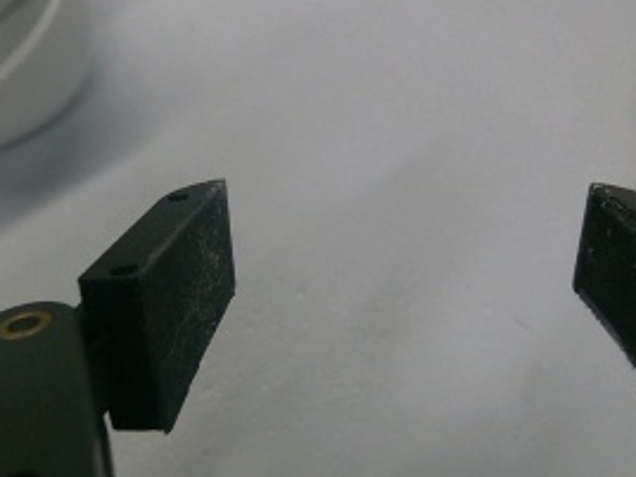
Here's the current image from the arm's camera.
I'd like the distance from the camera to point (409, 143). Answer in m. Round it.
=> Around 0.19 m.
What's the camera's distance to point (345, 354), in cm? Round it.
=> It's about 17 cm away.
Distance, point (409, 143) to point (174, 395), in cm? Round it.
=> Estimated: 14 cm.
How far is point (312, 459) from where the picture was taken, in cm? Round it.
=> 15 cm, roughly.
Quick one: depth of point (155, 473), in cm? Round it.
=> I'd estimate 15 cm.
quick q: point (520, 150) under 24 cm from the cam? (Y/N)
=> Y
